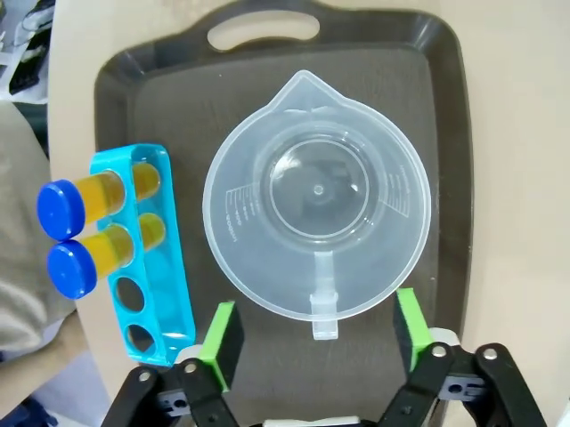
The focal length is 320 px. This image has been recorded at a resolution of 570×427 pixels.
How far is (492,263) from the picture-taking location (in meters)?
0.240

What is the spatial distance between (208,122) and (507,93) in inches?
9.78

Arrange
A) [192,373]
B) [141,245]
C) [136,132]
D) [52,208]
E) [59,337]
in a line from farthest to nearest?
[59,337] → [136,132] → [141,245] → [52,208] → [192,373]

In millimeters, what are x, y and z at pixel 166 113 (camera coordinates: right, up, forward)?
(-100, 87, 244)

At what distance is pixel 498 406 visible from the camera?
7.0cm

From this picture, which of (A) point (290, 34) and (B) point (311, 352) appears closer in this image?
(A) point (290, 34)

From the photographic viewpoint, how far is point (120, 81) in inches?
9.16

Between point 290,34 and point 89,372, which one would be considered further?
point 89,372

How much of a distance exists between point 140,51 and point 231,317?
0.710ft

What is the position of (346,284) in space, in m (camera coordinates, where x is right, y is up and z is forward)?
(0.030, -0.034, 0.162)

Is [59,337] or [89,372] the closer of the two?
[59,337]

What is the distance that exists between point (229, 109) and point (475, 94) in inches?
7.77

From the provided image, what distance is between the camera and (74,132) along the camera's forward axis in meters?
0.260

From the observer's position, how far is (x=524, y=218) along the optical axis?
9.03 inches

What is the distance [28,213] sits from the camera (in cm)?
28.7

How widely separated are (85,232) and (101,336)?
0.396ft

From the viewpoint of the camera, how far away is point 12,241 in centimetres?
26.5

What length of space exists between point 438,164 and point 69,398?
250.8 cm

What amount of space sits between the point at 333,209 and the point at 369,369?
151mm

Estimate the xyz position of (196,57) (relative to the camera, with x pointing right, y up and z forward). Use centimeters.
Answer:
(-7.3, 13.0, 23.1)

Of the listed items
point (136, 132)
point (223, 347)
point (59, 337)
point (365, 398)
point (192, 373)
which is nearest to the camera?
point (192, 373)

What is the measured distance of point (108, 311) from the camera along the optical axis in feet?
0.959

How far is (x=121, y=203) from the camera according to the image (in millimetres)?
198
